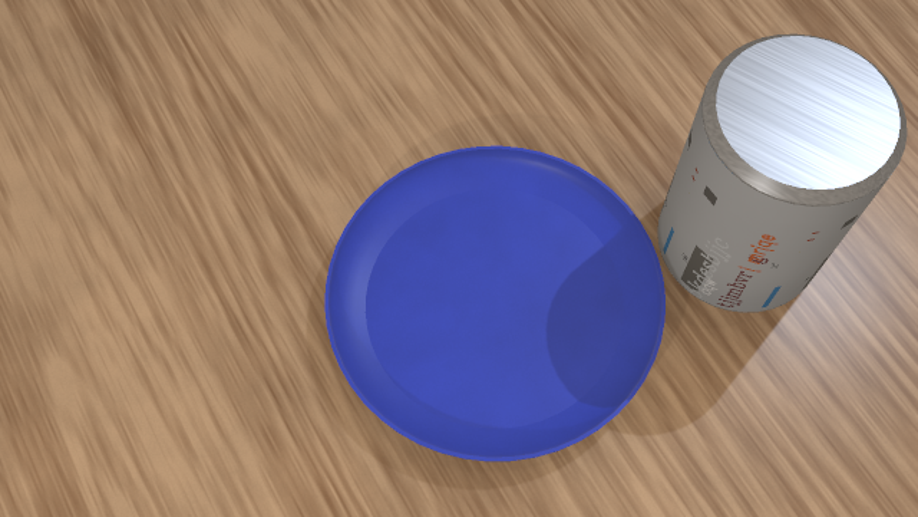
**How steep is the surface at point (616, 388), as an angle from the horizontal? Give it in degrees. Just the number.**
28

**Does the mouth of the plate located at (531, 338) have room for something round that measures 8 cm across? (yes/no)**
Yes.

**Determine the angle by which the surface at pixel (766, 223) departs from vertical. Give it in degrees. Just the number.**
0

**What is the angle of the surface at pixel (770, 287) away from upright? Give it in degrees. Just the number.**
0

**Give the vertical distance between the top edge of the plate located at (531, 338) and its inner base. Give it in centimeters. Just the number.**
1

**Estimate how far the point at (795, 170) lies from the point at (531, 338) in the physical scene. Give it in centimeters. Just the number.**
14

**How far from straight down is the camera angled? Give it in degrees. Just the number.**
25

